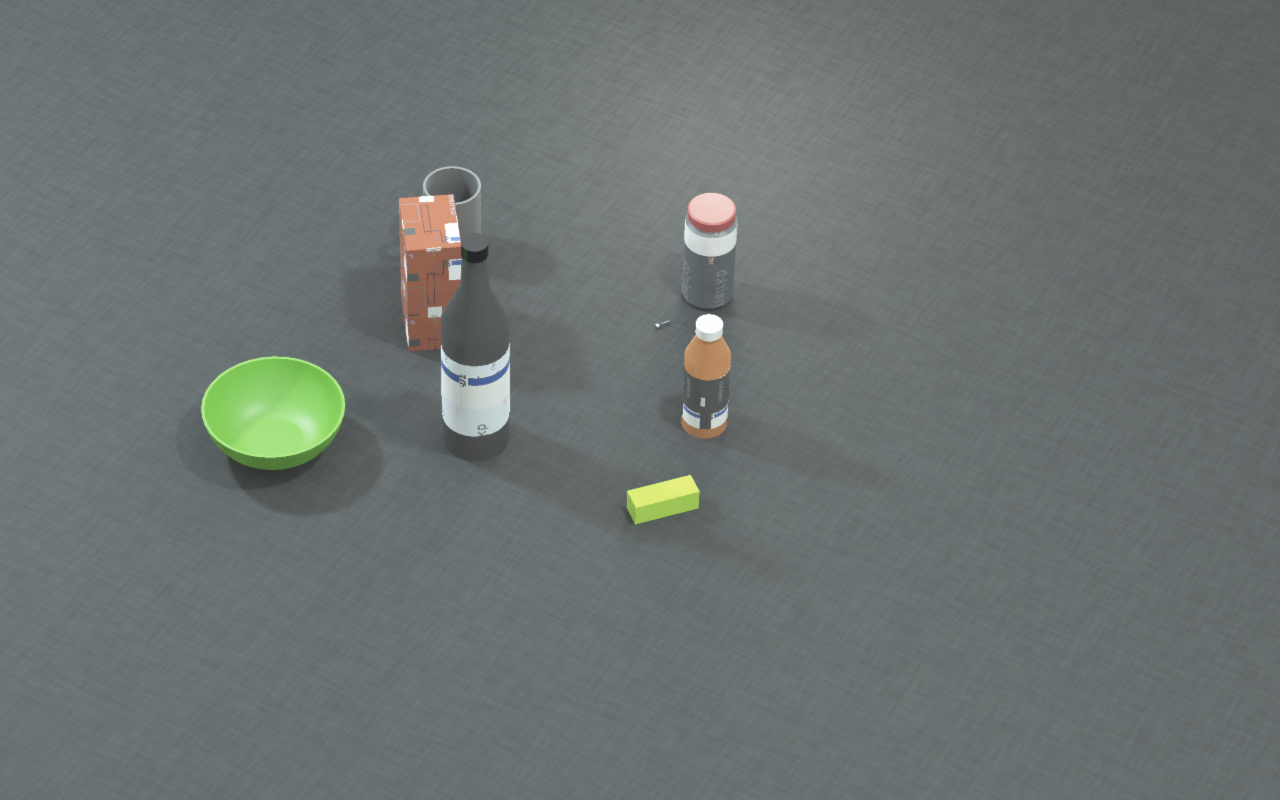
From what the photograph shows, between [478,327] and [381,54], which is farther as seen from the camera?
[381,54]

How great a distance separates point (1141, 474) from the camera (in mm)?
4291

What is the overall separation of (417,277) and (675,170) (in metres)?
0.46

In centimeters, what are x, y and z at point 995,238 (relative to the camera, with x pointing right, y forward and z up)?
(43.0, 456.9, 19.6)

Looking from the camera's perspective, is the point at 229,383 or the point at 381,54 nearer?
the point at 229,383

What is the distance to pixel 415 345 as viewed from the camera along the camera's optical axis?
439.6cm

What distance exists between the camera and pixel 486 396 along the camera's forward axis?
420.9cm

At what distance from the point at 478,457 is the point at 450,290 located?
0.21m

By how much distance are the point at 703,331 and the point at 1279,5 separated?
111.6 cm

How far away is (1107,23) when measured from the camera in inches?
191.65

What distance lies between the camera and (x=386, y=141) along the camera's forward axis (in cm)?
466.6

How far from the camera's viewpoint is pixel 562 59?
478.8cm

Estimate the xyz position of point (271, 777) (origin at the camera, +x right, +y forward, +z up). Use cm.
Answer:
(-38.5, 394.3, -39.4)

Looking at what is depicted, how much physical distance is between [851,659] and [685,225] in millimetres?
606

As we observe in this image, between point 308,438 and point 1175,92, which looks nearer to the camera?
point 308,438

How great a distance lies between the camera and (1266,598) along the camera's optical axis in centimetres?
416.0

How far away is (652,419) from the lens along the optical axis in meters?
4.33
